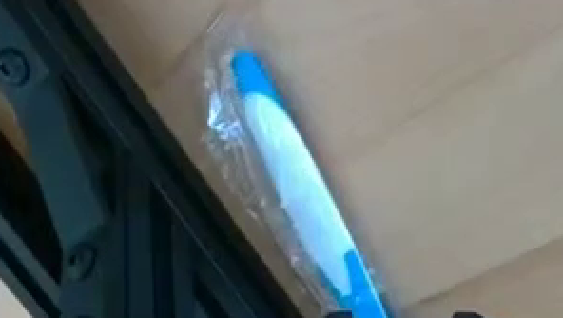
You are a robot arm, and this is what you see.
### Which one is more in the foreground, the point at (436, 44) or the point at (0, 155)? Tell me briefly.
the point at (436, 44)

### camera to the point at (126, 149) distance pls
Tell me briefly.
About 17.1 cm from the camera.

### camera to the point at (524, 317) distance pls
Tell me briefly.
Looks like 16.0 cm.

